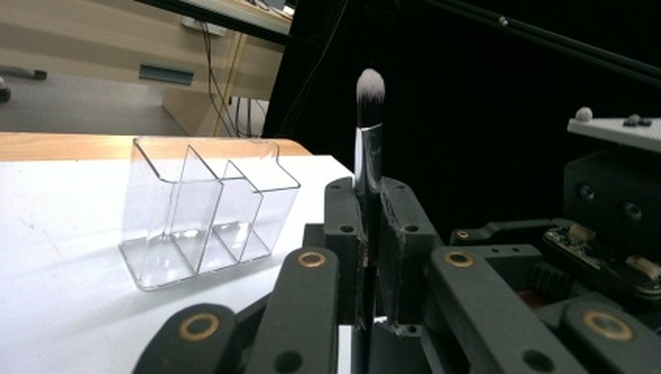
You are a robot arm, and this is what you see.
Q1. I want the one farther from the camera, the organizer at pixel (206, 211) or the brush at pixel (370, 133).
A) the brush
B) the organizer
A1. B

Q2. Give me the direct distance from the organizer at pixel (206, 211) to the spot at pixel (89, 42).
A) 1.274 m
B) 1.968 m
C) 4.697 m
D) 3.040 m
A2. A

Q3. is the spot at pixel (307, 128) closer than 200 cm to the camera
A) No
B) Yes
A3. B

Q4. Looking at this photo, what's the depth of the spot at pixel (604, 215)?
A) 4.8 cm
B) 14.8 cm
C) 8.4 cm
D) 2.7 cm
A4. B

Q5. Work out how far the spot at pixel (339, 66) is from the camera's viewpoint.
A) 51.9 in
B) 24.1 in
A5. A

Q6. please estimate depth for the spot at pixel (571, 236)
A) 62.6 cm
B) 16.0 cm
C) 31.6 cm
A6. B

